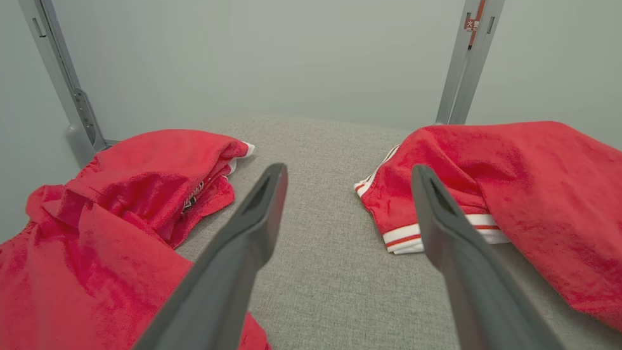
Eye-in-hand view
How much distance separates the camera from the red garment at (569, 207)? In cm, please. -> The red garment at (569, 207) sits about 21.9 cm away.
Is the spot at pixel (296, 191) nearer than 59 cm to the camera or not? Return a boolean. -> true
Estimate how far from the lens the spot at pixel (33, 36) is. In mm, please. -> The depth is 584 mm.
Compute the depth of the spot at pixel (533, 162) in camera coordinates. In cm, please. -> About 24.3 cm.
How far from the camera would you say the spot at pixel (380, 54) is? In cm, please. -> That's 69.7 cm.
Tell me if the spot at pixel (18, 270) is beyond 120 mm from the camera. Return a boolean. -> true
